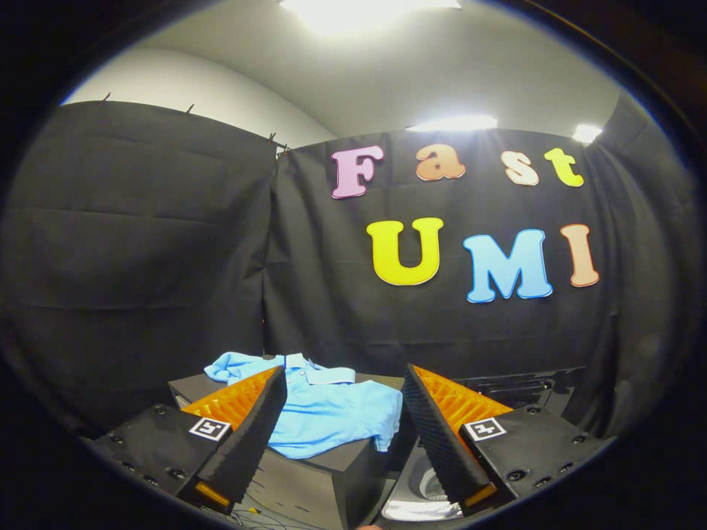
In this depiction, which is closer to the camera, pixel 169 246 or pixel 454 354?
pixel 169 246

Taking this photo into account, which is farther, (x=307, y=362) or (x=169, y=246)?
(x=169, y=246)

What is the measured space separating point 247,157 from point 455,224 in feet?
3.55

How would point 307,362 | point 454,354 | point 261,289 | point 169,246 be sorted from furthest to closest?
point 261,289, point 454,354, point 169,246, point 307,362

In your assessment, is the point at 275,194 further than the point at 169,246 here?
Yes

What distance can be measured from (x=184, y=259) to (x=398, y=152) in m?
1.12

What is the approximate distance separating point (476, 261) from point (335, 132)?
259.0 centimetres

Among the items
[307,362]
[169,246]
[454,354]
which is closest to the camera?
[307,362]

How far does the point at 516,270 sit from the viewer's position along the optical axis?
2.585 ft

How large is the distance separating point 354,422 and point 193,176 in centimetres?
107.4

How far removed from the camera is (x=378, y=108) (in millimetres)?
2042

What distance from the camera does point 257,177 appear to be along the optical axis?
1109 mm

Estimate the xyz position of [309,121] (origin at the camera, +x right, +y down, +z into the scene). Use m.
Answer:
(-0.442, -1.689, 2.029)

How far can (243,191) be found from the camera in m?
1.01

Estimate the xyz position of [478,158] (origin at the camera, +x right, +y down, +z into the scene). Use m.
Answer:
(0.594, -0.590, 0.937)

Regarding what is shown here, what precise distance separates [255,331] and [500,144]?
5.170ft

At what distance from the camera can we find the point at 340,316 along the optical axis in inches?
39.72

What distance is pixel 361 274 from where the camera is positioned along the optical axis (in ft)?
3.35

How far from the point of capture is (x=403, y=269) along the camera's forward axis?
3.222 feet

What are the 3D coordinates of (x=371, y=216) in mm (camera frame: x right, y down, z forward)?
(82, -255, 1071)

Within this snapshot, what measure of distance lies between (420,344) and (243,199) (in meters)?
1.07

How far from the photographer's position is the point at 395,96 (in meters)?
1.82

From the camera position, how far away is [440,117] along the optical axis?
203.4cm
